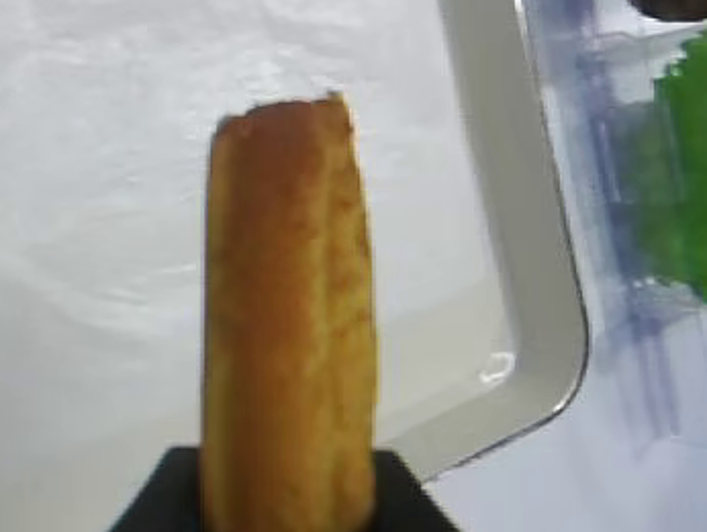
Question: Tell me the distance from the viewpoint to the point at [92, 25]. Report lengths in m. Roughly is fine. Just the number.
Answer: 0.29

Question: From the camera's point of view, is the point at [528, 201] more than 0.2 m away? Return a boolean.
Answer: True

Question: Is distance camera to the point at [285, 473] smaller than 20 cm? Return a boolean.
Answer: True

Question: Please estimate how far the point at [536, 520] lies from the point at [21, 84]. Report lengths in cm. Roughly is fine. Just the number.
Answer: 25

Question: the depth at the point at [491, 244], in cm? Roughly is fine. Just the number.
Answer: 37

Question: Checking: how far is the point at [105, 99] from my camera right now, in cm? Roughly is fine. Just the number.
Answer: 30

